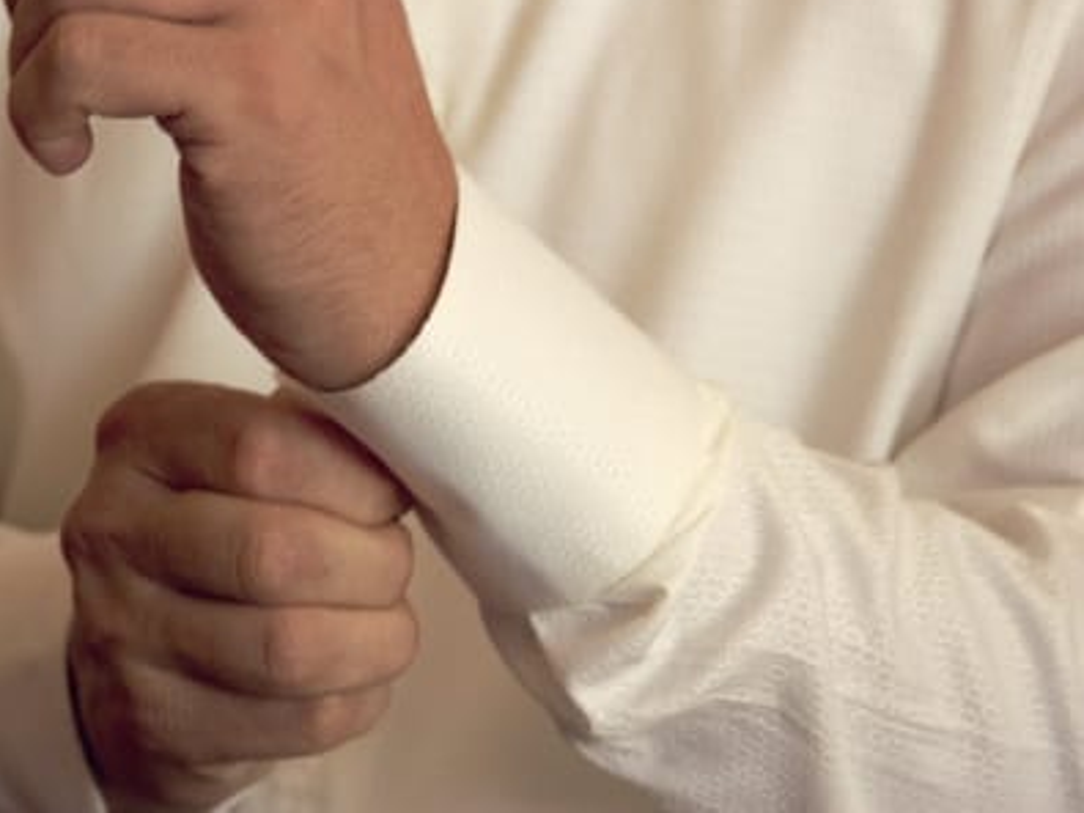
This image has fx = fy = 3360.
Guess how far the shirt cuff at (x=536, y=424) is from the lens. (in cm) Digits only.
85.7
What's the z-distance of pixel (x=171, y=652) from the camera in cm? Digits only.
92.6
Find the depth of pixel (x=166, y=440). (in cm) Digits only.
94.4
